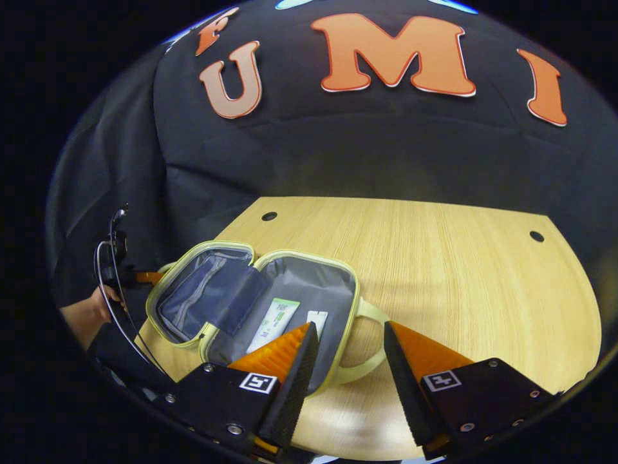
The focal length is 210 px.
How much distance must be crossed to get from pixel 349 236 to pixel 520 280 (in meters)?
0.448

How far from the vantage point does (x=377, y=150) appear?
0.496 metres

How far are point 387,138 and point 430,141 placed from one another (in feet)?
0.365

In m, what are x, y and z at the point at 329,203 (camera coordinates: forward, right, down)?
(0.665, 0.064, -0.103)

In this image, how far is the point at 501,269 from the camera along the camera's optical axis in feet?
0.997

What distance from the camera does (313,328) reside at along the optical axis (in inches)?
5.27

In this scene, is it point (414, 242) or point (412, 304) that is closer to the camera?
point (412, 304)

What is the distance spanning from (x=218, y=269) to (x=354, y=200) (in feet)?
1.526

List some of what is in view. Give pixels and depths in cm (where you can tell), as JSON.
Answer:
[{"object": "smaller pale tube", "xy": [317, 320]}, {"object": "suitcase", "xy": [254, 303], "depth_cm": 36.1}, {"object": "light wooden table", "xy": [467, 283], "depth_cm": 31.4}, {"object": "white-and-green tube", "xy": [273, 319], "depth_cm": 33.5}]

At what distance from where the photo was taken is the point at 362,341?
0.288 meters

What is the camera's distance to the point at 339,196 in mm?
670

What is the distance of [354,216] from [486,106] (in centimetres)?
51.6

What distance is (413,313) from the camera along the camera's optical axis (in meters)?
0.305

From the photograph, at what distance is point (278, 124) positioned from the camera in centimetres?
53.3

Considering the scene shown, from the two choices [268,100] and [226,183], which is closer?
[268,100]

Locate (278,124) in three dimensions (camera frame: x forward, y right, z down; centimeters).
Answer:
(53.2, -10.5, -35.6)

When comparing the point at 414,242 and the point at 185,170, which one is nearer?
the point at 414,242

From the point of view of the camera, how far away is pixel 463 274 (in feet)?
1.099
